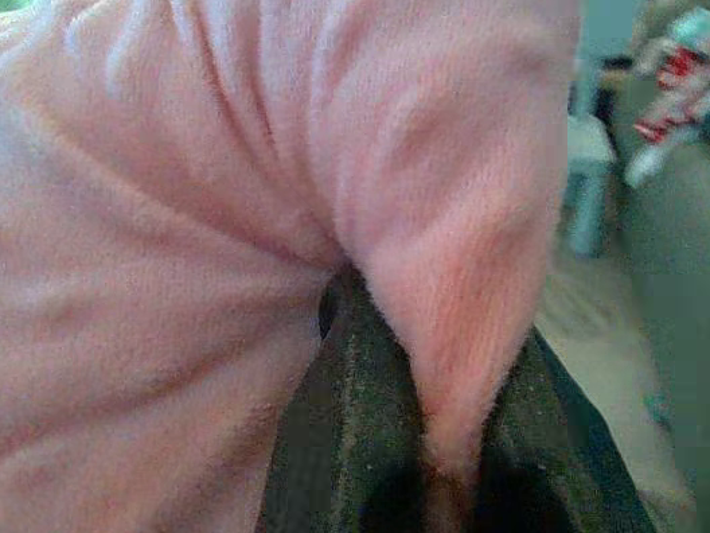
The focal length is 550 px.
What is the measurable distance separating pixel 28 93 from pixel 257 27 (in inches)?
2.23

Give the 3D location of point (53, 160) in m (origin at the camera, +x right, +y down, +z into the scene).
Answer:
(-0.058, -0.020, 0.106)

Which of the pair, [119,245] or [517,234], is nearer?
[517,234]

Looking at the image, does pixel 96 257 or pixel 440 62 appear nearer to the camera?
pixel 440 62

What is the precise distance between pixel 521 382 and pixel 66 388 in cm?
7.5

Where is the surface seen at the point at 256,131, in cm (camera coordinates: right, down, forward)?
(-1.7, -2.3, 9.2)

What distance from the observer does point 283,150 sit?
0.292 ft

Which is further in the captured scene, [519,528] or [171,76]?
[171,76]

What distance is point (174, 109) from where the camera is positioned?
0.100 metres

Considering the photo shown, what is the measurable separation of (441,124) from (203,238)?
0.172ft

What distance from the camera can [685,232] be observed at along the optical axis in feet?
2.921

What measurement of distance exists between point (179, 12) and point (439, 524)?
9.3 centimetres

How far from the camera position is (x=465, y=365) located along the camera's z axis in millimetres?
61

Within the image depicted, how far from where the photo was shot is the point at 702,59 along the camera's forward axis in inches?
42.03

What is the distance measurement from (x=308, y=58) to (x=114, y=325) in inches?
2.20

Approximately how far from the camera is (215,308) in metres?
0.097

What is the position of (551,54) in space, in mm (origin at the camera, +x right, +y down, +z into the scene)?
(26, -27, 69)

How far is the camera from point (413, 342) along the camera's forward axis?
0.211 feet

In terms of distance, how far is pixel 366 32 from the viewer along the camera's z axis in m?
0.073

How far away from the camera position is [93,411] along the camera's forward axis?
3.70 inches
